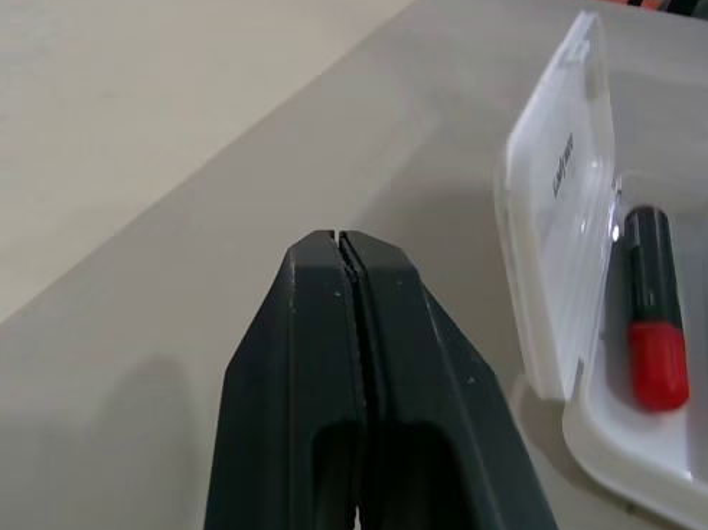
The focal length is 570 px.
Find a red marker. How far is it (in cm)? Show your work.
Pixel: (655, 331)
Edges: (631, 311), (679, 307)
Size in pixels = √((679 − 631)² + (311 − 307)²) = 48 px
Physical size ≈ 1.8 cm
Depth = focal length × physical size ÷ size in pixels = 570 × 1.8 ÷ 48 = 21.4 cm
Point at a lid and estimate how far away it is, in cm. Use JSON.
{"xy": [547, 255], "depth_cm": 14.9}
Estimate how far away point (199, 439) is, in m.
0.17
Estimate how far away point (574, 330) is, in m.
0.17
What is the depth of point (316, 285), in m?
0.07
